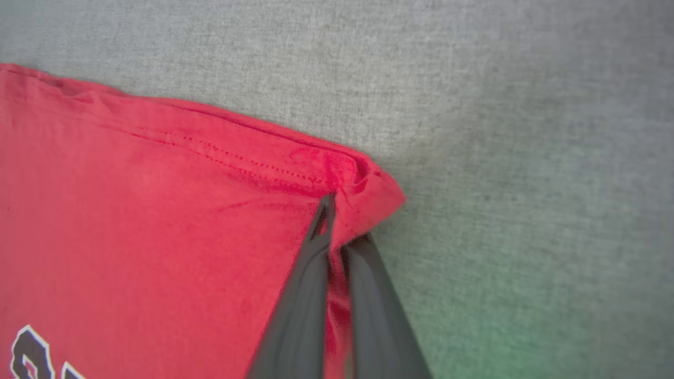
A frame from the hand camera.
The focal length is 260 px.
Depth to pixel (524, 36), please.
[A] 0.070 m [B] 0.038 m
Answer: [A]
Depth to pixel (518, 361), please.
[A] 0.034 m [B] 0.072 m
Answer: [B]
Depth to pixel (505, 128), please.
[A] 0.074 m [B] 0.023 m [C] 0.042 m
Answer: [A]
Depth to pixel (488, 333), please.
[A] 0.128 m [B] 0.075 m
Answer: [B]
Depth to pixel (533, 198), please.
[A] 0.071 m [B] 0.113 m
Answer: [A]
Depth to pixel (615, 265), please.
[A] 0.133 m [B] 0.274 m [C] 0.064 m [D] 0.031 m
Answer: [C]
